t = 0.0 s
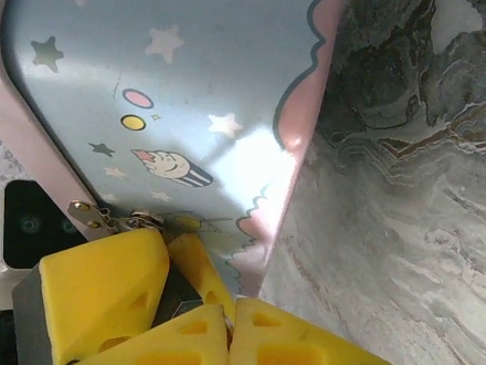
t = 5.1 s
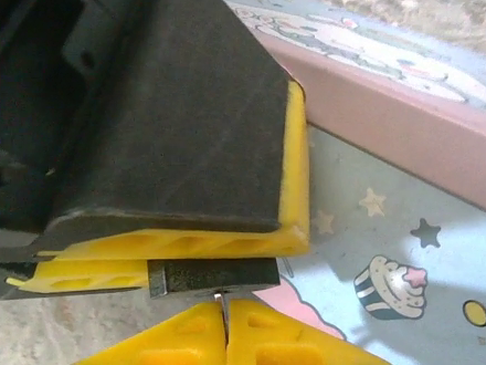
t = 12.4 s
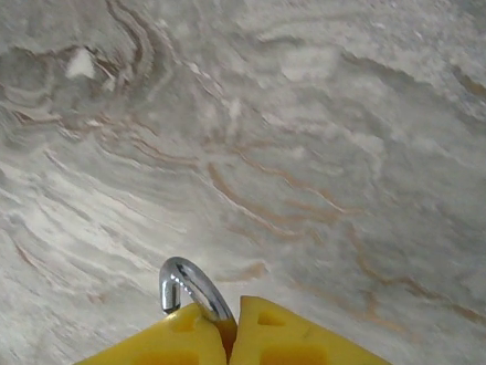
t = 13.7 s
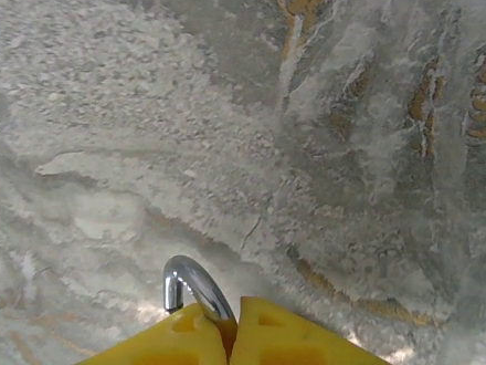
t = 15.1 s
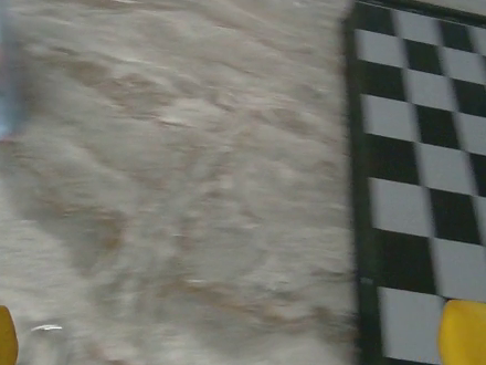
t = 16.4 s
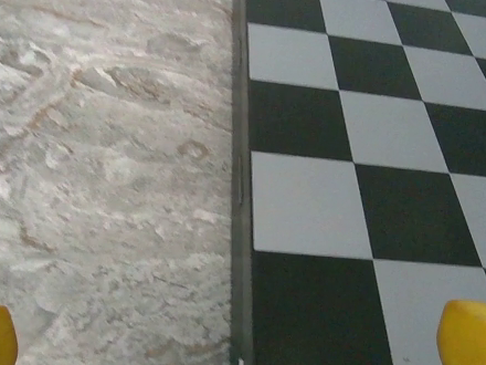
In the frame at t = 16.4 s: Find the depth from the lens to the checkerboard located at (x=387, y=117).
0.186 m.
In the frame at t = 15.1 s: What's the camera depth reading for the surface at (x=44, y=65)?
0.356 m.
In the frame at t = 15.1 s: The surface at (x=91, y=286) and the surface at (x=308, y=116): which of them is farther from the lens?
The surface at (x=308, y=116).
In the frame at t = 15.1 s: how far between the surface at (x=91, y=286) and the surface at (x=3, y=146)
0.129 m.
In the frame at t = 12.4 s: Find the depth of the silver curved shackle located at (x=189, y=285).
0.091 m.
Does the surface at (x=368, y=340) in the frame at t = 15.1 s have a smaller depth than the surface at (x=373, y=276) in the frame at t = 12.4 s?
Nope.
